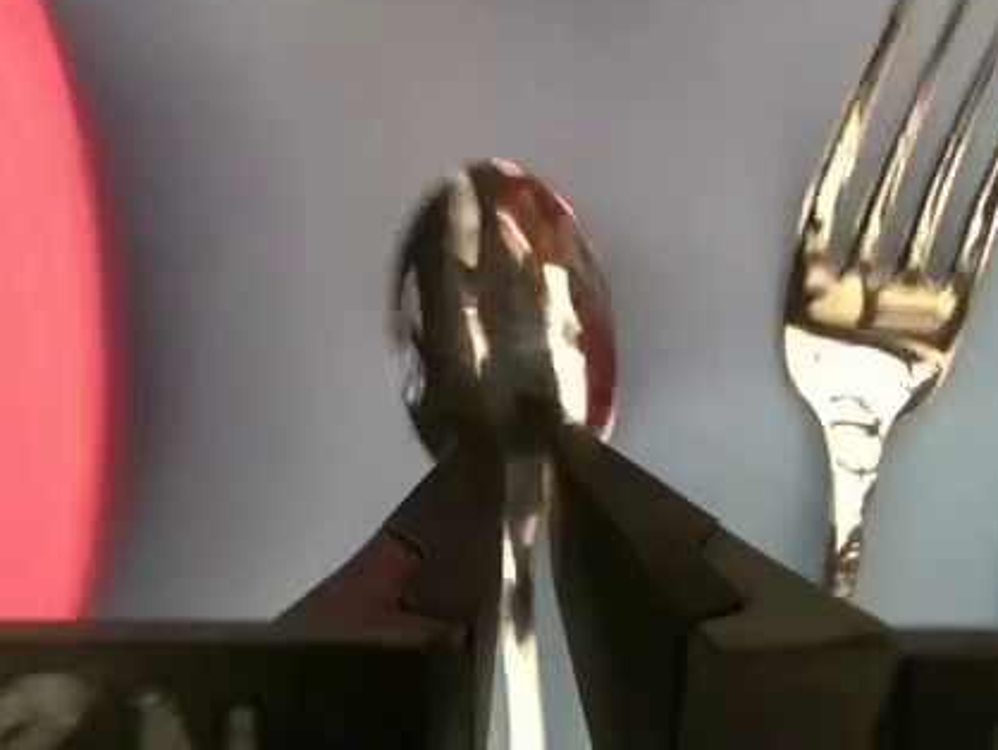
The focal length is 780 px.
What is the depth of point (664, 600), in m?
0.07
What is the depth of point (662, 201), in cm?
11.9
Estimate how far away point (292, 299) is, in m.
0.13
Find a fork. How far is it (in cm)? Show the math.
Position in the image: (875, 311)
Opposite edges: (807, 192), (986, 265)
Apparent size = √((986 - 807)² + (265 - 192)²) = 193 px
Actual size ≈ 2.6 cm
Distance from the camera = focal length · actual size / apparent size = 780 · 2.6 / 193 = 10.5 cm
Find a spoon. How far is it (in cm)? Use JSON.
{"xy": [502, 306], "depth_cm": 10.7}
